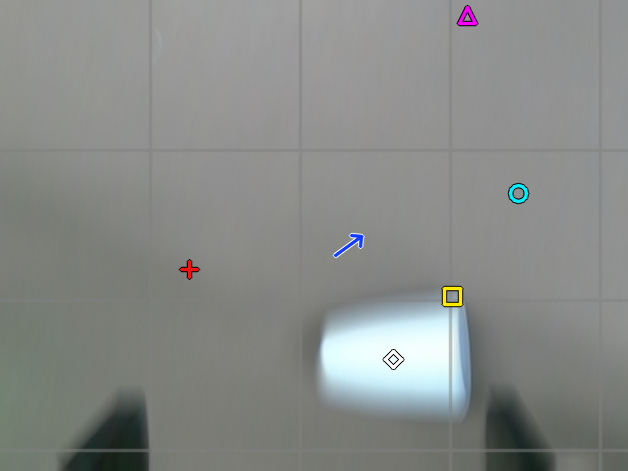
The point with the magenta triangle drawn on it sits 429 mm from the camera.
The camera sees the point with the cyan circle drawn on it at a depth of 438 mm.
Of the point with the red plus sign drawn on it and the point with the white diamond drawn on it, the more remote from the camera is the point with the red plus sign drawn on it.
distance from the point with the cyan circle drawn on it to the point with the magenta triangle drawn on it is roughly 142 mm
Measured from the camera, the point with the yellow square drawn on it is 461 mm away.
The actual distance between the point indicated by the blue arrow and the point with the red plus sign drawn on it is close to 154 mm.
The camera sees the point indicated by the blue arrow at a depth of 472 mm.
